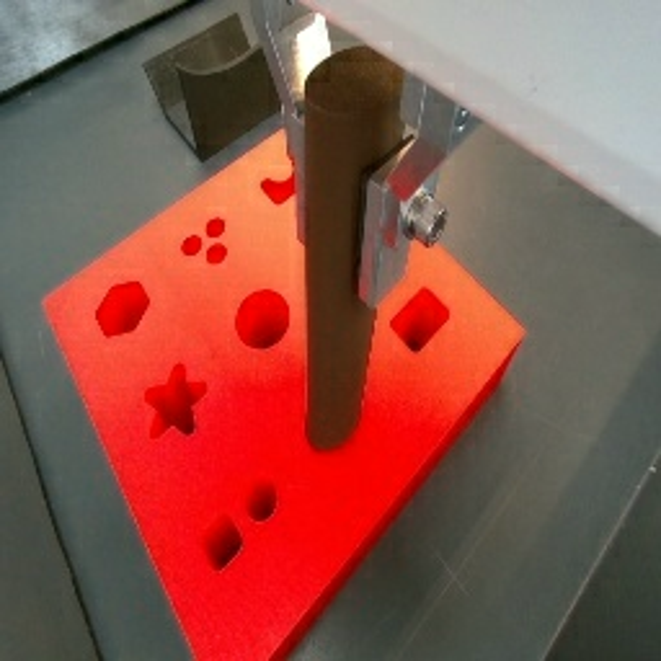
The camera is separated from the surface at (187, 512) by 8.3 inches.
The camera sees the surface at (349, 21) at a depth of 3.3 inches.
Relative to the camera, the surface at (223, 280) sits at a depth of 10.9 inches.
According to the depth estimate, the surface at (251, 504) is 8.6 inches from the camera.
